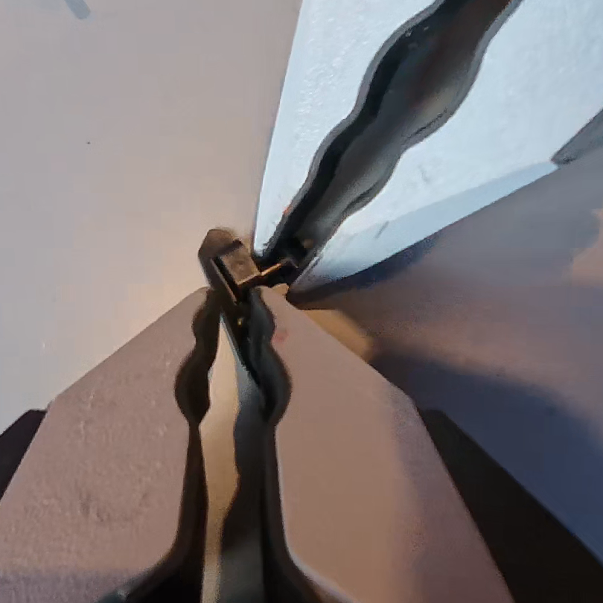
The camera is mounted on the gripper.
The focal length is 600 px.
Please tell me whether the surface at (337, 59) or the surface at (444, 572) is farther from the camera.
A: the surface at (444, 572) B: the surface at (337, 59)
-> B
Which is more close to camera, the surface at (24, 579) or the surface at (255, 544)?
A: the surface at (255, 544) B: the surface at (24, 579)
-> B
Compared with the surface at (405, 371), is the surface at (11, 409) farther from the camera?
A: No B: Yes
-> A
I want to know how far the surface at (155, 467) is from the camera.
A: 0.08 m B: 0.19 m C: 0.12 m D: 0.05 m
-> A
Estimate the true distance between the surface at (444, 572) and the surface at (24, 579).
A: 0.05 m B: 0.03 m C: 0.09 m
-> A
